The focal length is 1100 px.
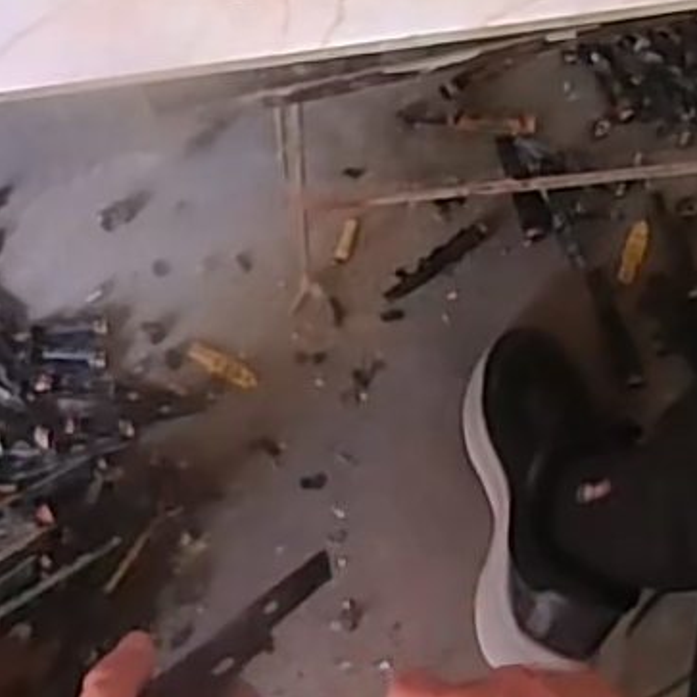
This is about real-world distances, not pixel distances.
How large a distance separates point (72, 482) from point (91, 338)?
11.4 cm

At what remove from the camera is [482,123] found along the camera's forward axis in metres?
0.922

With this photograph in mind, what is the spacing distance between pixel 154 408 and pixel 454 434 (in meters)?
0.228

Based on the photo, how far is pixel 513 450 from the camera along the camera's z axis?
0.787m

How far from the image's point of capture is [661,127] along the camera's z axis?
91.9cm

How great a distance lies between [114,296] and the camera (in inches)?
35.10

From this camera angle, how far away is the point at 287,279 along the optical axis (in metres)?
0.890

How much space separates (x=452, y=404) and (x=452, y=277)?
10.4 cm

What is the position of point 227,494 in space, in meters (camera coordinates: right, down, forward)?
(-0.088, 0.104, 0.834)

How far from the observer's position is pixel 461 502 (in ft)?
2.735

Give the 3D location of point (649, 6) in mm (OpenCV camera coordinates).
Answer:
(135, -153, 475)

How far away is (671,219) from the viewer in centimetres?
89.6

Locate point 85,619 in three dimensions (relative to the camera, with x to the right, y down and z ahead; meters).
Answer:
(-0.180, 0.182, 0.797)

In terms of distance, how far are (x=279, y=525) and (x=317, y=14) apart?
1.488ft

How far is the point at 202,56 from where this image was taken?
46.5cm

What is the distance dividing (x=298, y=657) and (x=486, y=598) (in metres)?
0.141

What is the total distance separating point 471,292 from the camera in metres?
0.884

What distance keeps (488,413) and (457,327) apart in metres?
0.089
